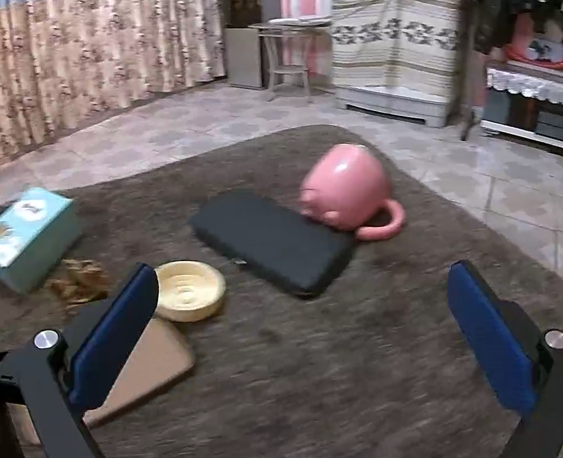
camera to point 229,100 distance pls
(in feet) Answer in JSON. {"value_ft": 8.1}
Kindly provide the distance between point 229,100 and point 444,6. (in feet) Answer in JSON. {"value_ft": 5.3}
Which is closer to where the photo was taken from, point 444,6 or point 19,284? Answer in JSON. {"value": "point 19,284"}
